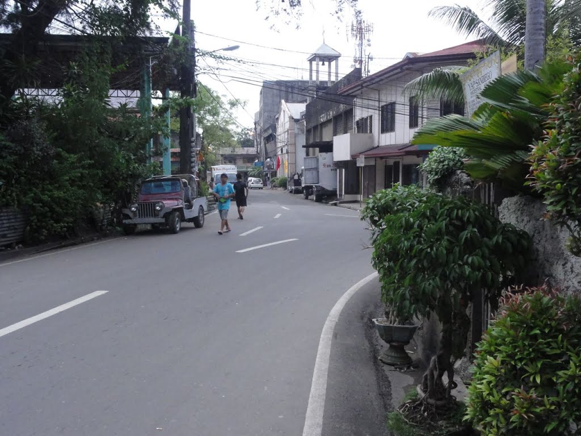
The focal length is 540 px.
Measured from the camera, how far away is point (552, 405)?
2.67 metres

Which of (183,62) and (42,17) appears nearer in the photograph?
(42,17)

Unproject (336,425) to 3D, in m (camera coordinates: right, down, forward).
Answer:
(0.37, 1.67, 4.30)

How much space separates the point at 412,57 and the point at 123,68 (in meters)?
14.3

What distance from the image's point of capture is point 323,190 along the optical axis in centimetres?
3931

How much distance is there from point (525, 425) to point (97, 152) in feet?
49.4

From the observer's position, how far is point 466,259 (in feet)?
12.5

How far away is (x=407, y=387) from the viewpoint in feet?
17.8

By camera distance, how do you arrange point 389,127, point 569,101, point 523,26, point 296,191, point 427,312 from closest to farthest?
point 569,101 → point 427,312 → point 523,26 → point 389,127 → point 296,191

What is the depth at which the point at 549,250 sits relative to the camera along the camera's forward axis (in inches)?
152

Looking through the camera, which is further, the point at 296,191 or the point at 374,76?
the point at 296,191

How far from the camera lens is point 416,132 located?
4.56m

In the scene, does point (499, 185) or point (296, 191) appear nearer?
point (499, 185)

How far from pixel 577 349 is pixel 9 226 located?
13332mm

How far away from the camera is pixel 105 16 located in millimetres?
15656

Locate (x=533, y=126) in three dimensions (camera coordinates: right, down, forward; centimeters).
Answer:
(175, -66, 385)

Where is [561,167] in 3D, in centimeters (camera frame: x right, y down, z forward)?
(132, -25, 261)

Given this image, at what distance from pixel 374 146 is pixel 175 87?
12911 mm

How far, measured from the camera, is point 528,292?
127 inches

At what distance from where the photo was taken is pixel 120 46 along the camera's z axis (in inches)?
675

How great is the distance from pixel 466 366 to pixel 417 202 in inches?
77.1

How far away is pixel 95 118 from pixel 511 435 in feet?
47.7

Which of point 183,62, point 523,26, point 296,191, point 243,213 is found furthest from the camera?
point 296,191
